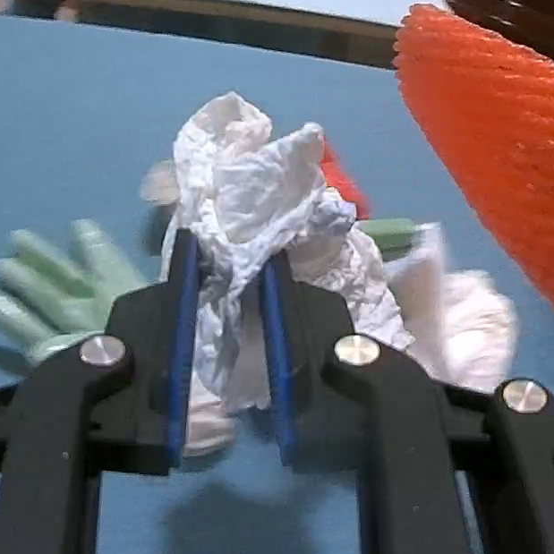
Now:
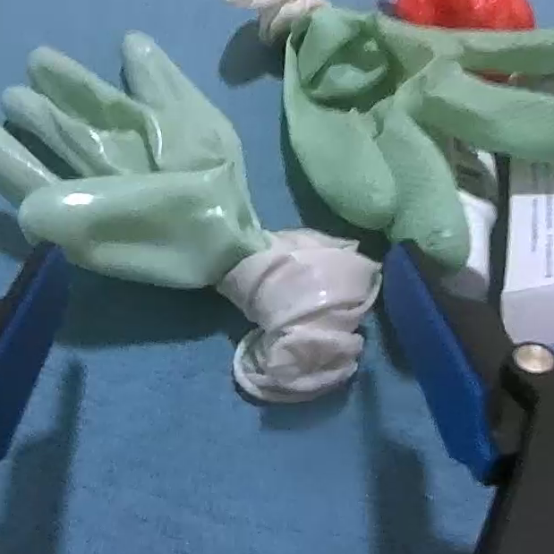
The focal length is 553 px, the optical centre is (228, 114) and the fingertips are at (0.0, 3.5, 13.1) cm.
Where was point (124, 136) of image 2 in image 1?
[84, 301]
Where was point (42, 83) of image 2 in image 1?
[23, 258]
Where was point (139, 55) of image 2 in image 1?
[88, 239]
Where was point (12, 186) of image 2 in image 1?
[15, 335]
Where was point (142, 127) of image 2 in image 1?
[94, 294]
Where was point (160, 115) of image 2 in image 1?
[106, 285]
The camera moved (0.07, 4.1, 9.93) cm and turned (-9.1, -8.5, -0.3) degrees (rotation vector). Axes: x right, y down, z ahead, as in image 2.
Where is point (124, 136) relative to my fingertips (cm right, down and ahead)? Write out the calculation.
Match in image 1: (84, 301)
Lens distortion: too large to triangulate
Depth: about 16.9 cm
Right of the camera = (x - centre x) * depth / focal length = (124 - 228) * 16.9 / 553 = -3.2 cm
Down from the camera = (y - centre y) * depth / focal length = (136 - 114) * 16.9 / 553 = 0.7 cm
From the fingertips = (right, down, depth) - fingertips = (-3.2, 0.7, 16.9) - (0.0, 3.5, 13.1) = (-3.2, -2.8, 3.8) cm
Would the fingertips close on that exact spot? no
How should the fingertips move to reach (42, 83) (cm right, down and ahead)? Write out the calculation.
Match in image 1: (23, 258)
Lens distortion: too large to triangulate
Depth: about 18.5 cm
Right of the camera: about -6.5 cm
Down from the camera: about -1.1 cm
From the fingertips = (right, down, depth) - fingertips = (-6.5, -1.1, 18.5) - (0.0, 3.5, 13.1) = (-6.5, -4.6, 5.4) cm
Would the fingertips close on that exact spot? no
